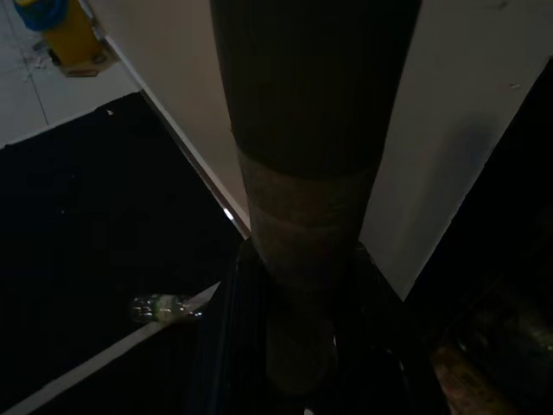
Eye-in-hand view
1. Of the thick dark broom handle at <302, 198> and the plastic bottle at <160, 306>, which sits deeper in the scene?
That would be the plastic bottle.
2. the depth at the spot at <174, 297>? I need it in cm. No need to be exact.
The depth is 67 cm.
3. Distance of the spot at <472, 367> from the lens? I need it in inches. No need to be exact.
22 in or so.
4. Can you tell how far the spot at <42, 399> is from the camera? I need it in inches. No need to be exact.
About 24 in.
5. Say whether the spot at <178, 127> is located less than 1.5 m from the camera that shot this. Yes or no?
Yes
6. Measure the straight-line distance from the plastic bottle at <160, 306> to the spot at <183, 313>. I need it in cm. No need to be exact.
Roughly 5 cm.
